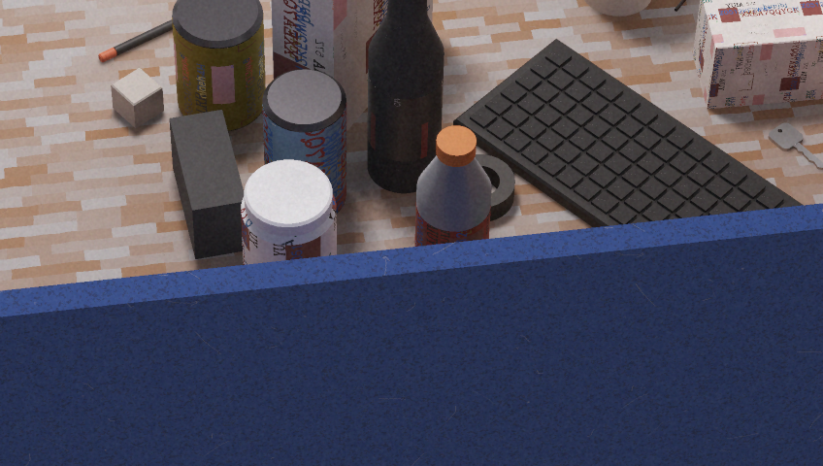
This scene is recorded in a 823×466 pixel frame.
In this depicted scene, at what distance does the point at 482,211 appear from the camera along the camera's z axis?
7.218ft

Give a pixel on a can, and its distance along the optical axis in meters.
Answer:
(219, 58), 2.332 meters

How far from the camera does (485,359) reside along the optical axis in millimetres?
1838

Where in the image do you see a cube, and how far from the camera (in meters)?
(137, 97), 2.388 meters

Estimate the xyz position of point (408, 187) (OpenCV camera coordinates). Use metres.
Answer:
(-0.003, -0.037, 2.362)

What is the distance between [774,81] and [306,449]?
2.299 feet

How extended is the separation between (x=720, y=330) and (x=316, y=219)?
445 millimetres

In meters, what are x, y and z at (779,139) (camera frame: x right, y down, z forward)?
(0.306, -0.078, 2.407)

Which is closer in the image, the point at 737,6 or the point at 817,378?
the point at 817,378

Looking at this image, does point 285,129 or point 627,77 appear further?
point 627,77

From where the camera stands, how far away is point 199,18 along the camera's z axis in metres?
2.336

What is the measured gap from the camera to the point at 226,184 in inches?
90.12

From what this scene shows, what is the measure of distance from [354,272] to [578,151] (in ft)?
2.129

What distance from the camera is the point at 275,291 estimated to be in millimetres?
1752

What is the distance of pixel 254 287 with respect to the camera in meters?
1.749

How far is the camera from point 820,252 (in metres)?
1.805

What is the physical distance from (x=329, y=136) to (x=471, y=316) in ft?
1.614

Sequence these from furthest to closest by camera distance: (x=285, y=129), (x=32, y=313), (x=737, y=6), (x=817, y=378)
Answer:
(x=737, y=6) > (x=285, y=129) > (x=817, y=378) > (x=32, y=313)

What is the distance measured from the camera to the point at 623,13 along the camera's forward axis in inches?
98.23
